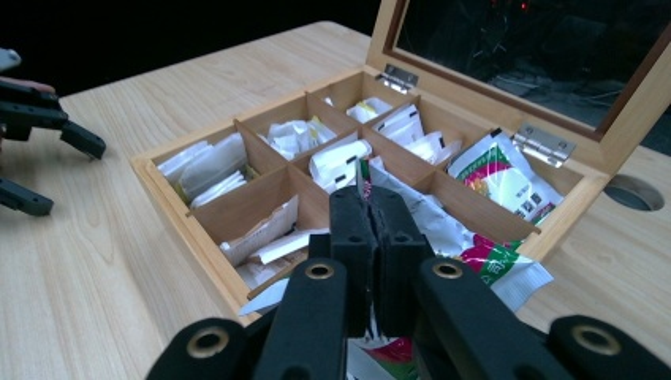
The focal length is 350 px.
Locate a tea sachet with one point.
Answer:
[443, 217]

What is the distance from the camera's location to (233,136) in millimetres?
257

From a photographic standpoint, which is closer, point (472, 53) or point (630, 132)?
point (630, 132)

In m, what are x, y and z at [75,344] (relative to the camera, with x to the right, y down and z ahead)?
(-0.167, 0.100, 0.220)

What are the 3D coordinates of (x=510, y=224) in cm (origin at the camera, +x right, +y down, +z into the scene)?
(10.1, 2.0, 19.8)

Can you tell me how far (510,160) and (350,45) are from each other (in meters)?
0.398

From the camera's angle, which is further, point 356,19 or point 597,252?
point 356,19

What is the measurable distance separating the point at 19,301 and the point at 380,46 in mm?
353

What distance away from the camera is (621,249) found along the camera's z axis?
269mm

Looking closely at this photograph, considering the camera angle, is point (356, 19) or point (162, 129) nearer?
point (162, 129)

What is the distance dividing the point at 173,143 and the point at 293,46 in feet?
1.236

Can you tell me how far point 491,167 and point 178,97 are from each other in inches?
15.39

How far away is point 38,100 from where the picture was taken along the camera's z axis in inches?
12.87

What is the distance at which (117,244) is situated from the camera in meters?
0.277

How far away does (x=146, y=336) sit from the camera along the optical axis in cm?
22.3

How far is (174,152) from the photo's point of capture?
0.802ft

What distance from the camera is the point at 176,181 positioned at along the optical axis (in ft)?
0.783

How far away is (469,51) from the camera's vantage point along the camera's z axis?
27.8 cm
